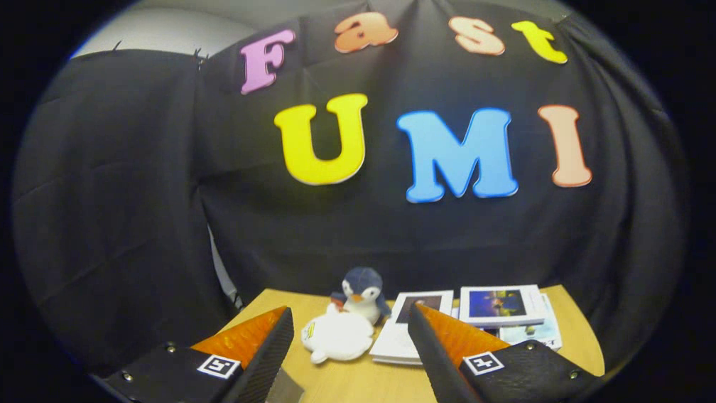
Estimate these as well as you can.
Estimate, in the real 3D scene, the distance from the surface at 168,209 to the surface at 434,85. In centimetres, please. The distance is about 121.5 cm.
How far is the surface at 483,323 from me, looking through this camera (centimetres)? 41.5 cm, roughly.
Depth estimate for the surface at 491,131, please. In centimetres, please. Looks like 58.5 cm.
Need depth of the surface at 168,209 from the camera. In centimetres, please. Looks like 82.0 cm.
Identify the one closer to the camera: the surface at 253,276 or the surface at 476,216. Looks like the surface at 476,216.
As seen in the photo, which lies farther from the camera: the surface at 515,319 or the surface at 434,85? It would be the surface at 434,85.
